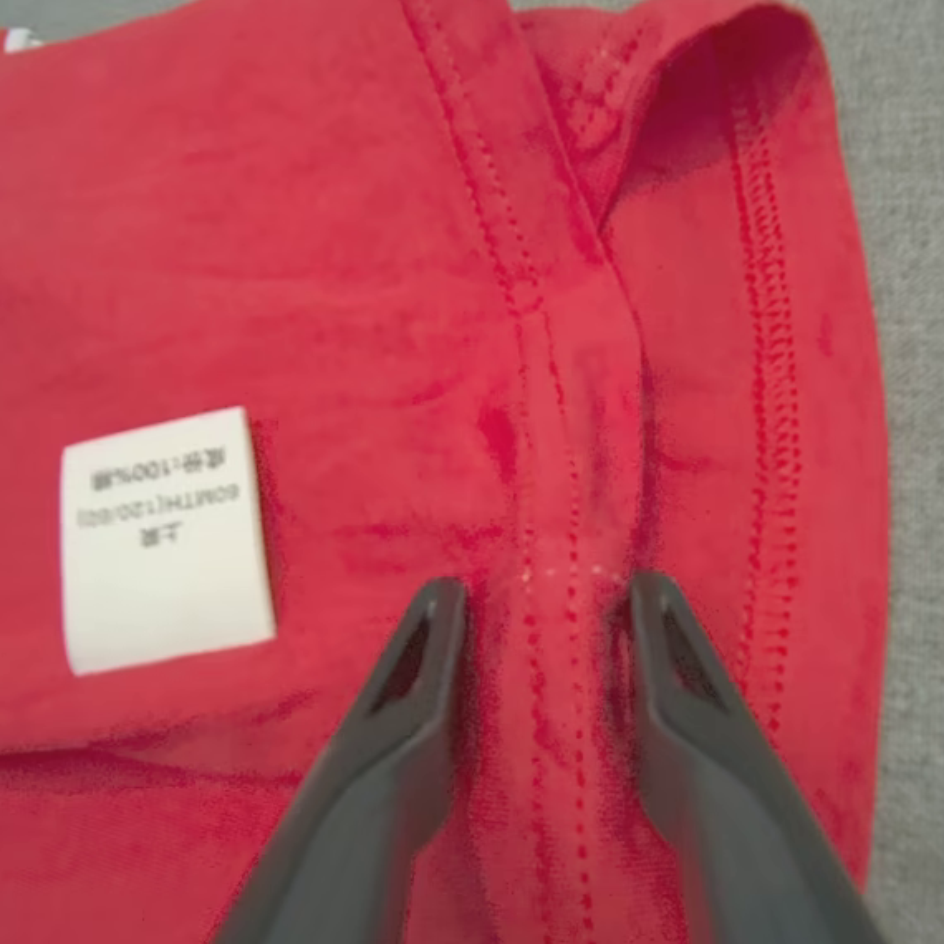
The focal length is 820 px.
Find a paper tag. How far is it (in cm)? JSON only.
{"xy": [166, 597], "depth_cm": 10.4}
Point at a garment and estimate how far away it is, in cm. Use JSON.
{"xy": [439, 224], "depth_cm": 12.5}
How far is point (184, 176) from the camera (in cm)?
13.4
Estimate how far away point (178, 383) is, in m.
0.115
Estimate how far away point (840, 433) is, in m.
0.113
